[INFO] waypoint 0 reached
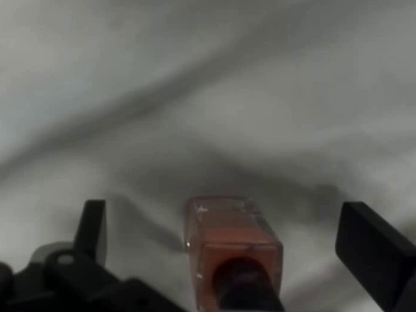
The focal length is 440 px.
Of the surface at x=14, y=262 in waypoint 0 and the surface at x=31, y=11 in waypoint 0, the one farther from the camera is the surface at x=14, y=262 in waypoint 0.
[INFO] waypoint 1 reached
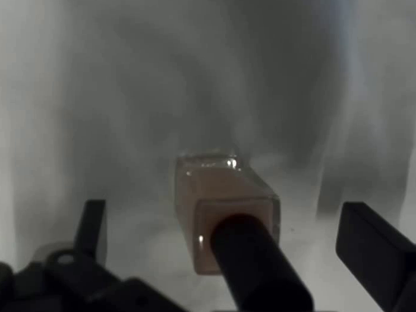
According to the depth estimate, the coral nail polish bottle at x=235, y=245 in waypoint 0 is 5.4 inches from the camera.
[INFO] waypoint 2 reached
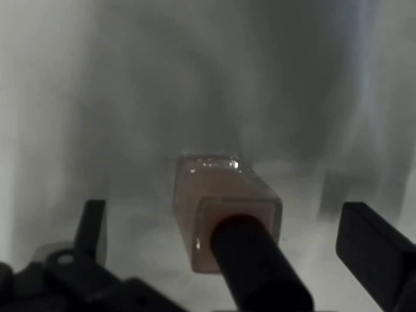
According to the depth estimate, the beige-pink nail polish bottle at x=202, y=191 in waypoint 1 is 5.4 inches from the camera.
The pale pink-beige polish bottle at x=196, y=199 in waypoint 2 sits 5.3 inches from the camera.
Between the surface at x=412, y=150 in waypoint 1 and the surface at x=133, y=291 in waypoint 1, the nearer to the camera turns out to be the surface at x=133, y=291 in waypoint 1.
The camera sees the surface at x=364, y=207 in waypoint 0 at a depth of 6.3 inches.
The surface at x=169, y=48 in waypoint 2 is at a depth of 6.1 inches.
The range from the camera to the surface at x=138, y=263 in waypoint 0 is 7.1 inches.
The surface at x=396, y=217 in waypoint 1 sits 7.7 inches from the camera.
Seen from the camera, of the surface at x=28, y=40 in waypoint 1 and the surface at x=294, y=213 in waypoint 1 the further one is the surface at x=294, y=213 in waypoint 1.
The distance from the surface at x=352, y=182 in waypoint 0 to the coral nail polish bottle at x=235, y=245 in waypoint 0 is 2.6 inches.
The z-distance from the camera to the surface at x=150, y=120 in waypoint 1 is 6.4 inches.
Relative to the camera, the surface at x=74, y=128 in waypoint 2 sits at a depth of 6.2 inches.
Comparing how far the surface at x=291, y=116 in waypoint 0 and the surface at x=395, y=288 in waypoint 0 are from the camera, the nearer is the surface at x=395, y=288 in waypoint 0.
